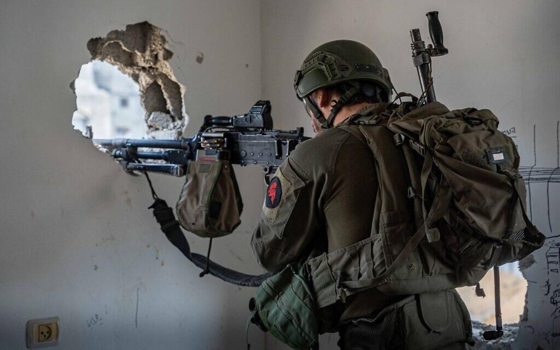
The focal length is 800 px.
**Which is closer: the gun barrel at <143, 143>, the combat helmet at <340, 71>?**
The combat helmet.

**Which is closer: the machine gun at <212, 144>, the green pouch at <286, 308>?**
The green pouch.

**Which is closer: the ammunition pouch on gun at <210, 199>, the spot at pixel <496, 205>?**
The spot at pixel <496, 205>.

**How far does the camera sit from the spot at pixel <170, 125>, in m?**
3.093 m.

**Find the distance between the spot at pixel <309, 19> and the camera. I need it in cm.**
311.0 cm.

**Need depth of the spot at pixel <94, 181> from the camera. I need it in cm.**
278.9 cm.

